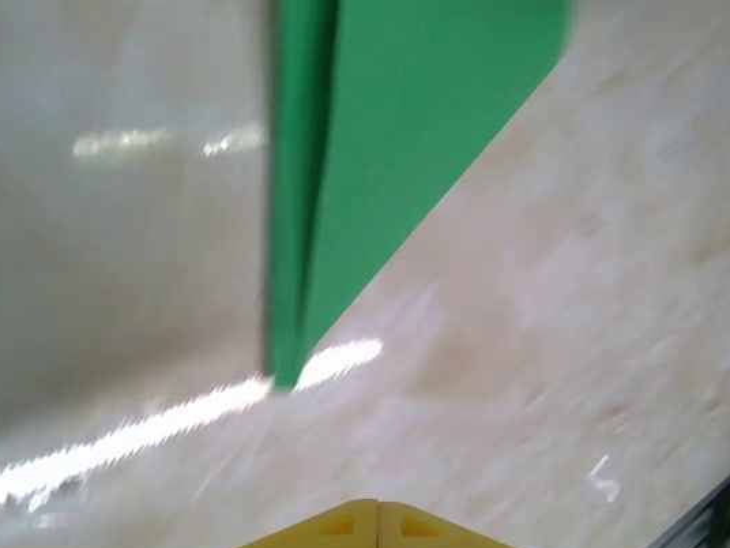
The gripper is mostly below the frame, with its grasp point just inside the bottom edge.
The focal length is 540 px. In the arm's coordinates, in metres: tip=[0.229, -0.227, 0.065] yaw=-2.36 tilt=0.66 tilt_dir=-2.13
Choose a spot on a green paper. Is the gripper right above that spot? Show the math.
Green paper: pixel (428, 75)
Going straight down, the gripper lands at: (250, 413)
Offset right in the image ≈ 0.053 m
Offset up in the image ≈ 0.082 m
Image right, in the arm's axes = (cos(yaw), sin(yaw)) = (cos(-2.36), sin(-2.36)) = (-0.710, -0.704)
Image up, in the arm's axes = (-sin(yaw), cos(yaw)) = (0.704, -0.710)
Move = offset right · image right + offset up · image up = 0.053 · (-0.710, -0.704) + 0.082 · (0.704, -0.710) = (0.020, -0.096) m
Goal = tip + move = (0.229, -0.227) + (0.020, -0.096) = (0.249, -0.323) m
Length of the move = √(0.020² + (-0.096)²) = 0.098 m
Lined up (within 0.02 m)? 0.098 ≥ 0.02, so no
